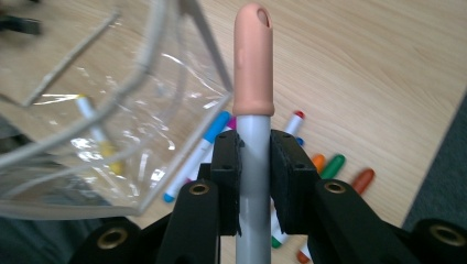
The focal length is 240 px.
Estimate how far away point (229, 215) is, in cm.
7.4
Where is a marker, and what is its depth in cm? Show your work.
Position in the image: (202, 149)
Edge pixels: (165, 201), (228, 112)
Apparent span = sqrt((228 - 165)^2 + (201 - 112)^2) = 109 px
Actual span ≈ 13.5 cm
Distance = focal length * actual span / apparent span = 240 * 13.5 / 109 = 29.7 cm
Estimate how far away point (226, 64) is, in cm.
35.2
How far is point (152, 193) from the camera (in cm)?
29.9
